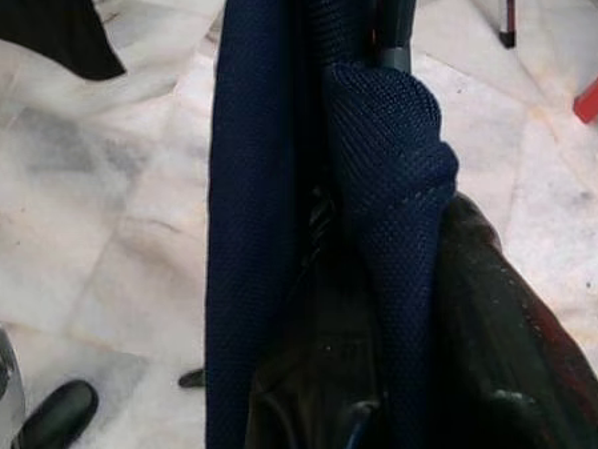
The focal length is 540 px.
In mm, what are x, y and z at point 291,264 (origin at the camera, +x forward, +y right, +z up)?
(82, -1, -6)

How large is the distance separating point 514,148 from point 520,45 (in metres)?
0.234

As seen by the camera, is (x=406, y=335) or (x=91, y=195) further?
(x=91, y=195)

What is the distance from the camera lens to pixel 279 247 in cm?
8.1

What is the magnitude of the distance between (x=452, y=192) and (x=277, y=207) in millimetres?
26

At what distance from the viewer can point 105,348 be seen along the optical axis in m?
0.748

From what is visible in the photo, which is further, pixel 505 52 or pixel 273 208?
pixel 505 52

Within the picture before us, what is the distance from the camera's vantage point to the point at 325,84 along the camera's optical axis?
8.2cm

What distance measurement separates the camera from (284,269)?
8.1 cm

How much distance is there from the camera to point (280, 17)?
0.082 metres

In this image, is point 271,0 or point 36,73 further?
point 36,73

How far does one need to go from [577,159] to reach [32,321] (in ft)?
2.928

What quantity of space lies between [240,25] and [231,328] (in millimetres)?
46

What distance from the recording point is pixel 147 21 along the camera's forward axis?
99.8 cm

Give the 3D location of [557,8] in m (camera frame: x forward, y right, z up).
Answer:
(1.034, 0.514, 0.428)

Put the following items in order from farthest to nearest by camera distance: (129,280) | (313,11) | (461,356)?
(129,280) > (313,11) > (461,356)

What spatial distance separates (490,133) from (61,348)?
753mm

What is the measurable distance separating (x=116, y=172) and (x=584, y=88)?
833 millimetres

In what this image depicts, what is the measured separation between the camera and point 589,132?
91.6 centimetres

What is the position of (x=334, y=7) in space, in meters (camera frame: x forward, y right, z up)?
(0.079, 0.006, 0.033)

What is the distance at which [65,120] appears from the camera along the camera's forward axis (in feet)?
2.949

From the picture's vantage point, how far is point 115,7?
101.1 centimetres

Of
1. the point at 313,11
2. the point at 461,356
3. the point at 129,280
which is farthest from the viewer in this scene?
the point at 129,280
